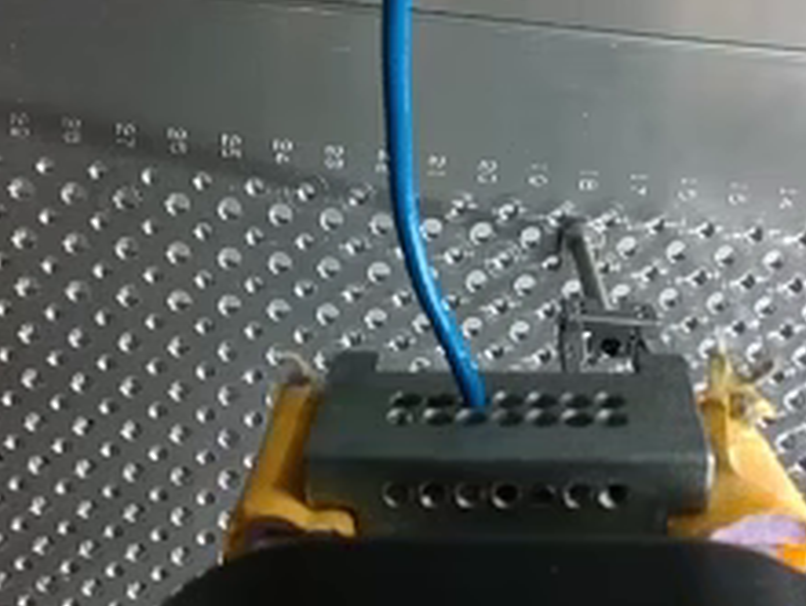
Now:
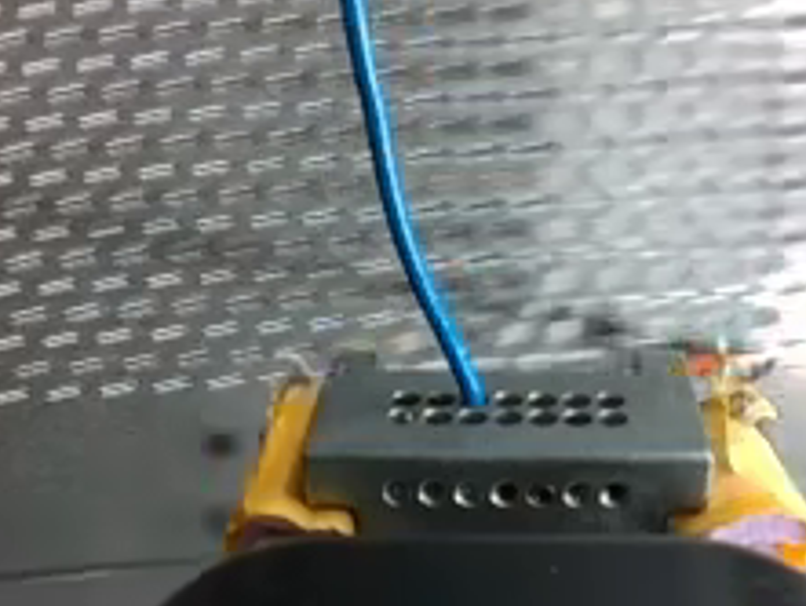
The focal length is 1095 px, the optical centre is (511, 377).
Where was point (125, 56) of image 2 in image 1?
out of view
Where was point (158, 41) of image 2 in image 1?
out of view
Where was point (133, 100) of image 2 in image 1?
out of view
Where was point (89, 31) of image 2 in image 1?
out of view
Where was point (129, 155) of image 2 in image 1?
out of view
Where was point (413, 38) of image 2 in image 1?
out of view
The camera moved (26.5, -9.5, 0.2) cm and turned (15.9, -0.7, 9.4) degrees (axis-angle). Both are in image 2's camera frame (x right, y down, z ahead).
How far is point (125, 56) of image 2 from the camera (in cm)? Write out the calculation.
In image 1: out of view, so can't triangulate
Depth ≈ 42.9 cm
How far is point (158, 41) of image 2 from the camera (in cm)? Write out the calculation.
In image 1: out of view, so can't triangulate
Depth ≈ 42.8 cm
